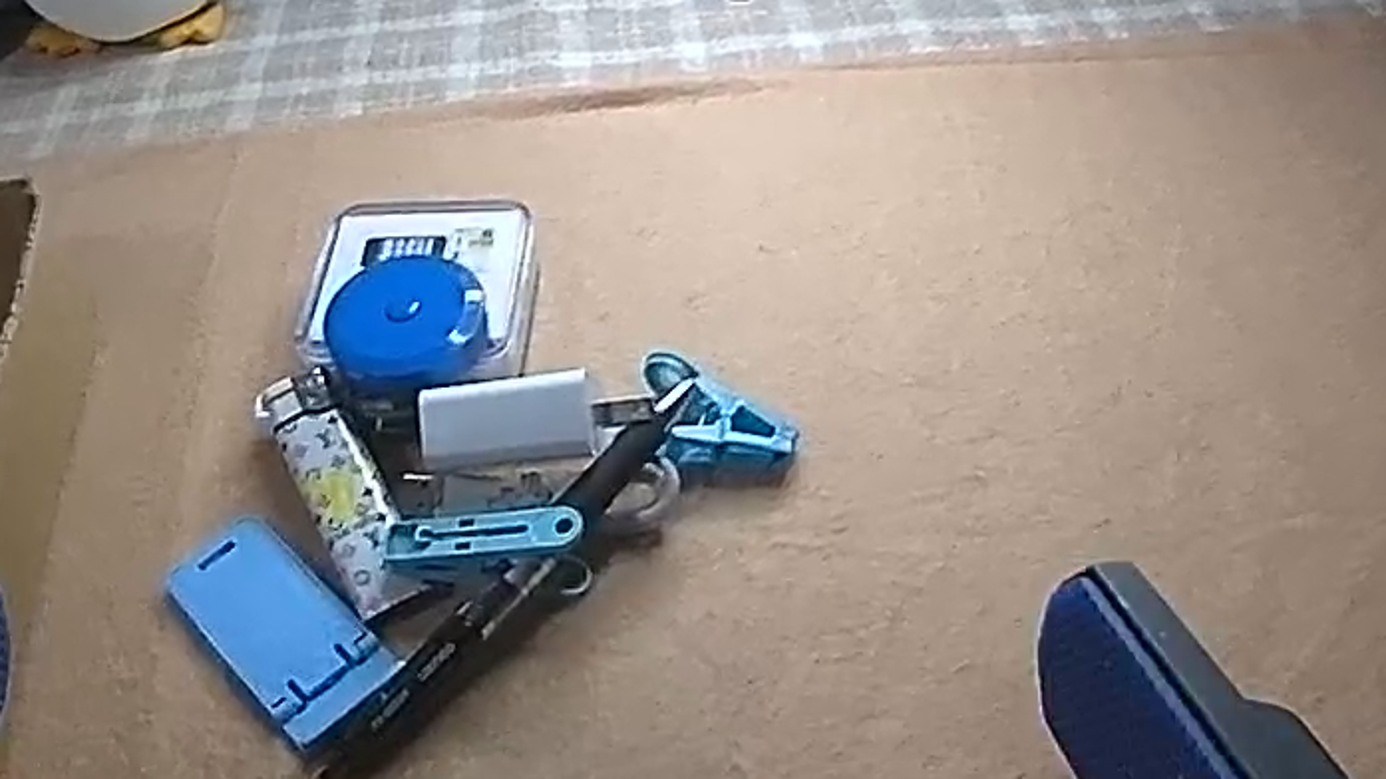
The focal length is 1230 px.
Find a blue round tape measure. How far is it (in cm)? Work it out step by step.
Position in the image: (408, 324)
Edges: (322, 333), (486, 310)
Apparent span = √((486 - 322)² + (333 - 310)²) = 166 px
Physical span ≈ 4.9 cm
Depth = focal length × physical span / apparent span = 1230 × 4.9 / 166 = 36.3 cm
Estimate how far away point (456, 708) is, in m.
0.31
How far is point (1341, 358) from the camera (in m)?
0.34
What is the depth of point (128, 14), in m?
0.56
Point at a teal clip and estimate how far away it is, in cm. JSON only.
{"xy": [430, 549], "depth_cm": 31.8}
